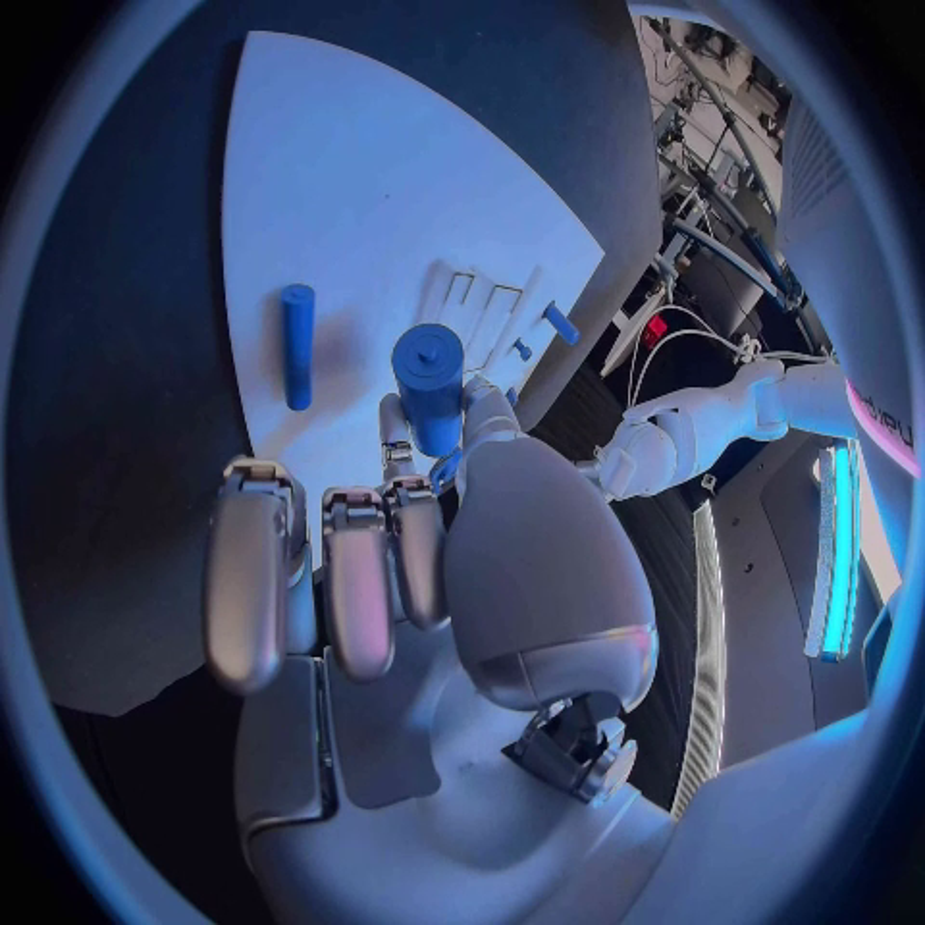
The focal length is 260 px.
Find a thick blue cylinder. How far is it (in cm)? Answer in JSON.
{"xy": [297, 299], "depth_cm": 8.3}
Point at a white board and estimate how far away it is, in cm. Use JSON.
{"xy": [336, 203], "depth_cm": 7.6}
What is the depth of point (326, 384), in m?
0.14
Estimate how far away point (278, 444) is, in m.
0.14
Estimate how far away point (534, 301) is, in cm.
23.8
